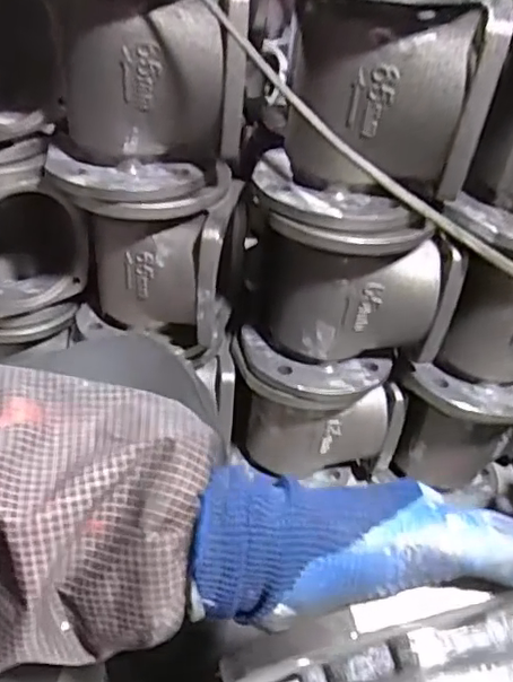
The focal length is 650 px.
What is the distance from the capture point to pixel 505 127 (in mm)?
602

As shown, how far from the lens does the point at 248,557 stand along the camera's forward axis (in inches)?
9.37

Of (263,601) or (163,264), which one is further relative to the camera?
(163,264)

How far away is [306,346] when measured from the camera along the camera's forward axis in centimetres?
71.4

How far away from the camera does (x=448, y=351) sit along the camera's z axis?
0.71 meters

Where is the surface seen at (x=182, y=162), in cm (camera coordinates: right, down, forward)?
(-7.5, -17.7, 66.2)

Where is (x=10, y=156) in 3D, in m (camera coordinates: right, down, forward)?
(-0.260, -0.194, 0.682)

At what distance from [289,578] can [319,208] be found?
0.44 metres

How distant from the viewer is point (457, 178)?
59.0 centimetres

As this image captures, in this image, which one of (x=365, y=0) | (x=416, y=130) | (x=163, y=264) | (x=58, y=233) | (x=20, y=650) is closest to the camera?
(x=20, y=650)

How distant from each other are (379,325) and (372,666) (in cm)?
46.0

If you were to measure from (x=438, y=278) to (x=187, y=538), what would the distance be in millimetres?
512

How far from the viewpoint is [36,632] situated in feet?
0.75

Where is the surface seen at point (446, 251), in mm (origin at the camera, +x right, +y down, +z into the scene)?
(184, -85, 663)

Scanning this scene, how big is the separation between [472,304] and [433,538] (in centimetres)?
47.7

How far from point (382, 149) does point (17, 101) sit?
42.5 centimetres

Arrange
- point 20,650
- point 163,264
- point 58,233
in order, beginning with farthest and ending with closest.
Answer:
point 58,233
point 163,264
point 20,650

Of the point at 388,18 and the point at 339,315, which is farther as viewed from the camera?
the point at 339,315

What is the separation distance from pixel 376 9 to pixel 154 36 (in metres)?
0.18

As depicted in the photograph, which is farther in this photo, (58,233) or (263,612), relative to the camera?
(58,233)

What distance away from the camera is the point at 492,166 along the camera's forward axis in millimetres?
620

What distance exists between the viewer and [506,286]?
0.66 metres

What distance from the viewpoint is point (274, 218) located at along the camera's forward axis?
24.80 inches
